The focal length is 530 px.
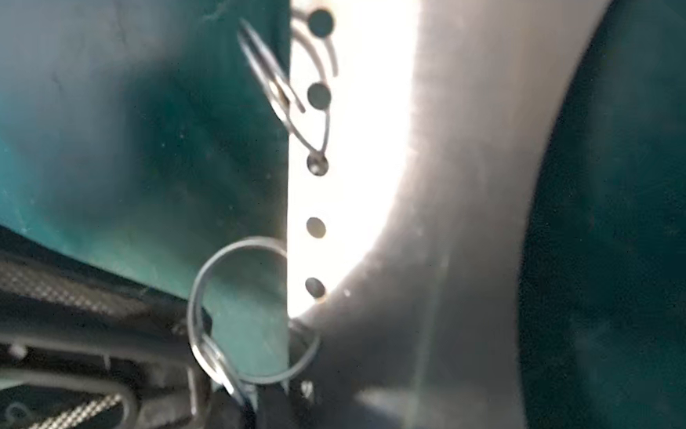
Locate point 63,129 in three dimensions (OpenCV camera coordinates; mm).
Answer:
(-80, -22, 137)

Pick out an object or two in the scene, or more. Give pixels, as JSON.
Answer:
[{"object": "keyring", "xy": [321, 54]}]

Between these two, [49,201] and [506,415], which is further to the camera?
[49,201]

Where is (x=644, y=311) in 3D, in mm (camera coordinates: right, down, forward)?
(37, 10, 80)

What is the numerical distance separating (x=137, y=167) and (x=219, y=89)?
0.038 metres

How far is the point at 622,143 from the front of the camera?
0.237ft

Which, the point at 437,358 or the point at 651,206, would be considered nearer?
the point at 651,206

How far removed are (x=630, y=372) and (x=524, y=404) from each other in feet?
0.050

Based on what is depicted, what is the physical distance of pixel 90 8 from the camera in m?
0.113

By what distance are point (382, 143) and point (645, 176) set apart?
3.3 cm

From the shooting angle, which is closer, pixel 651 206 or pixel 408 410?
pixel 651 206

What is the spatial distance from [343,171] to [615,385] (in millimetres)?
46

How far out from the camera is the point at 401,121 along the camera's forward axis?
0.266 feet

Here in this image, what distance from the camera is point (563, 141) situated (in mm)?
74

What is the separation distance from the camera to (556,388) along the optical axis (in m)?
0.090

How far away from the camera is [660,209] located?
0.243 ft

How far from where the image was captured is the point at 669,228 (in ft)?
0.245

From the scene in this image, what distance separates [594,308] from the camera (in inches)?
3.25
